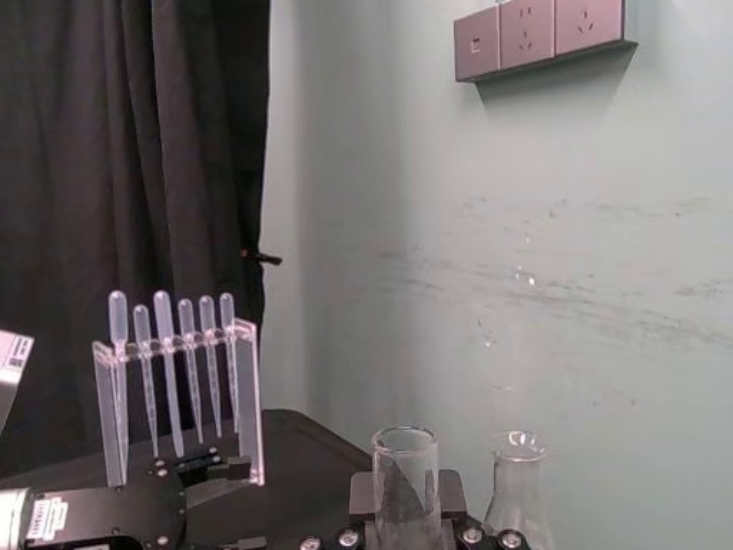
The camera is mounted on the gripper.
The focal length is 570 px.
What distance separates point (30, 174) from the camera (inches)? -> 41.4 in
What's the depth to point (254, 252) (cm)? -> 120.6 cm
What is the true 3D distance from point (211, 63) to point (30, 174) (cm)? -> 42.2 cm
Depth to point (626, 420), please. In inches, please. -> 27.8 in
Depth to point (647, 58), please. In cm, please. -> 63.6 cm
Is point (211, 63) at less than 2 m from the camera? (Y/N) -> Y
